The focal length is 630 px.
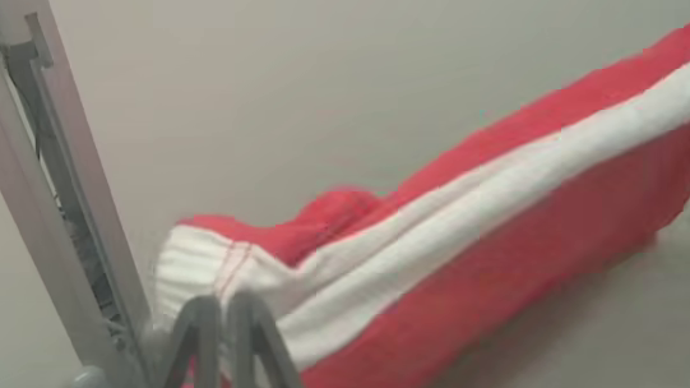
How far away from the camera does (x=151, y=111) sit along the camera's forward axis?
17.73 inches

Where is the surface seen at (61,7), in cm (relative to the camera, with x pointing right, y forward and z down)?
(-17.8, 38.5, -11.9)

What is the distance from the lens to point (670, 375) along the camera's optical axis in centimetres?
27.1

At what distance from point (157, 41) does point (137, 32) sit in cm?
1.6

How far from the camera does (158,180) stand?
472 mm

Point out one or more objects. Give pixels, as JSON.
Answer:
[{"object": "garment", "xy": [501, 216]}]

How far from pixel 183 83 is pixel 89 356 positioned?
23.1cm

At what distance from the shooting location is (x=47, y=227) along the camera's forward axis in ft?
1.37

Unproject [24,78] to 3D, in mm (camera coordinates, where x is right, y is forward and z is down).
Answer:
(-202, 380, -75)

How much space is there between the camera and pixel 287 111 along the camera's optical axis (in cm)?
53.9

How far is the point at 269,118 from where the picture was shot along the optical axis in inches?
20.80

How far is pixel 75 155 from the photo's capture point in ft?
1.37

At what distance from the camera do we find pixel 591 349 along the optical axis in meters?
0.29
